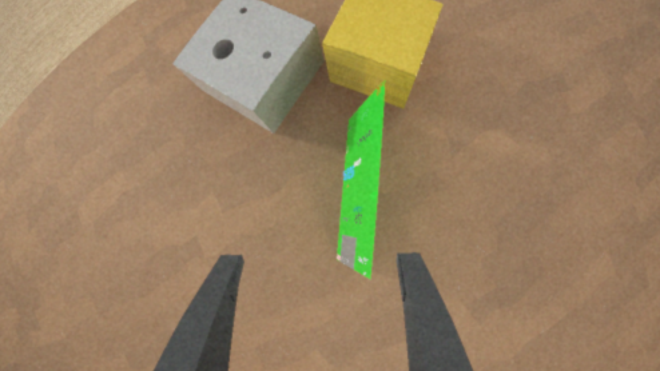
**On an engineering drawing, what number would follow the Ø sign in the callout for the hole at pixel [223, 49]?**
Roughly 0.015 meters

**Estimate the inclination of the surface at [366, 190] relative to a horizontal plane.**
Roughly 74°

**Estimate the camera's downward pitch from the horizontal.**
Roughly 82°

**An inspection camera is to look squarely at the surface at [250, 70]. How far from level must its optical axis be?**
Roughly 90°

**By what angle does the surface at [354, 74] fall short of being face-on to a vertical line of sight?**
Roughly 90°

